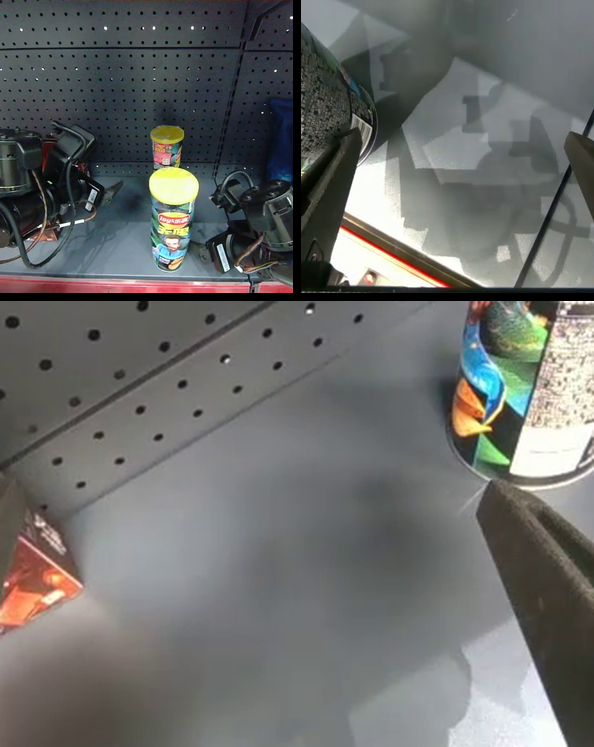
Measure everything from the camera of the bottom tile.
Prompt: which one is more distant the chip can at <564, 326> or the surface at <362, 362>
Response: the surface at <362, 362>

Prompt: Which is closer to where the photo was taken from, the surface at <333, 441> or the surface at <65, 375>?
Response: the surface at <65, 375>

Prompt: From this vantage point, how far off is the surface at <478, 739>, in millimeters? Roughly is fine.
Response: around 232 millimeters

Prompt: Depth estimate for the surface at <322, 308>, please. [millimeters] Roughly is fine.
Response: around 300 millimeters

